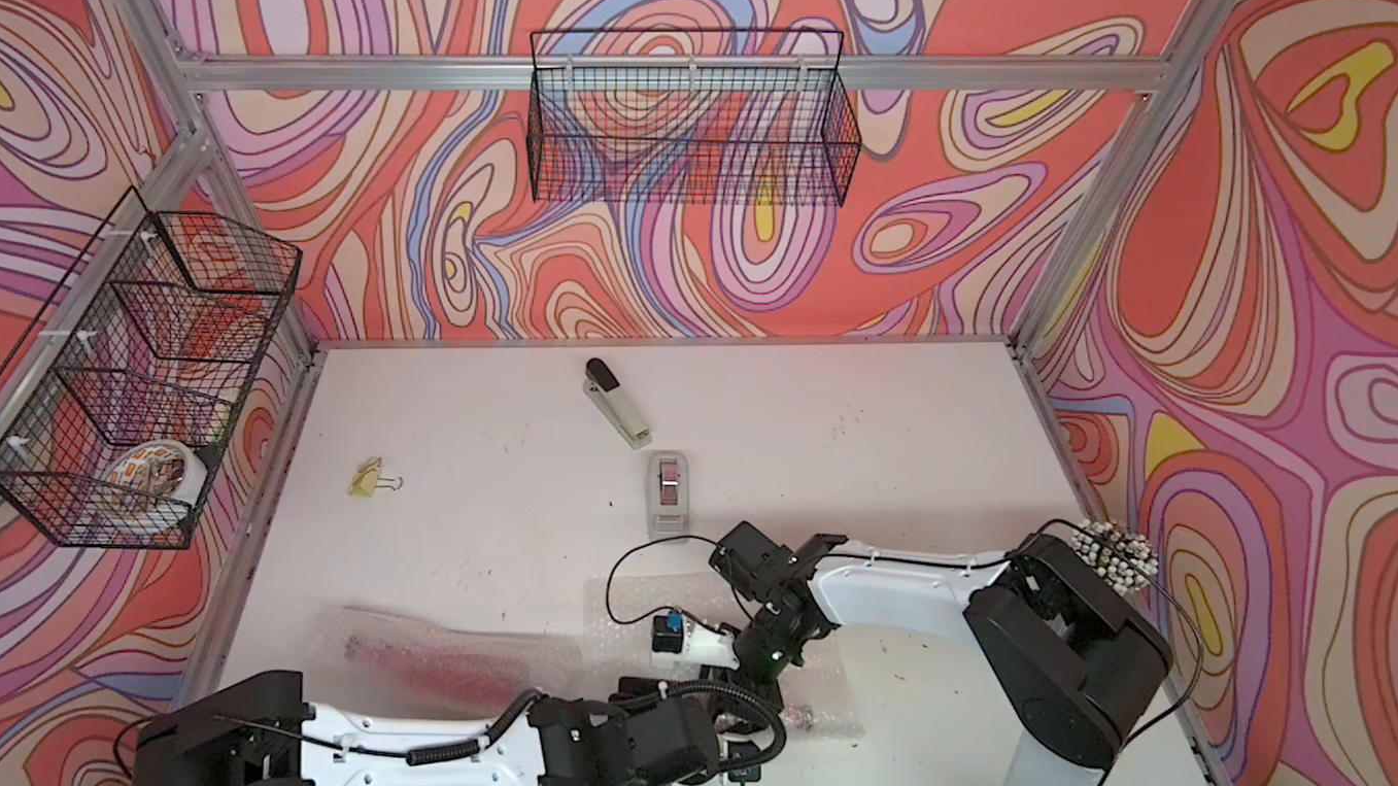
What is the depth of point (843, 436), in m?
1.111
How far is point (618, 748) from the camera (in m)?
0.610
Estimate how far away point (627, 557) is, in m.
0.776
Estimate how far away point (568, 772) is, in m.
0.561
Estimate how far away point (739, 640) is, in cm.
80.1
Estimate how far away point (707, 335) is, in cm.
126.1
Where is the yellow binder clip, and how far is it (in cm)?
(368, 478), 104.0 cm
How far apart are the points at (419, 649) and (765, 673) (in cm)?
38.2
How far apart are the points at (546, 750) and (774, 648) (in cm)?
28.9
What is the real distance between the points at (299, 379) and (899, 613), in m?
1.018
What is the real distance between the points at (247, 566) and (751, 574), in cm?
67.8
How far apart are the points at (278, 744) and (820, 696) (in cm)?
57.1
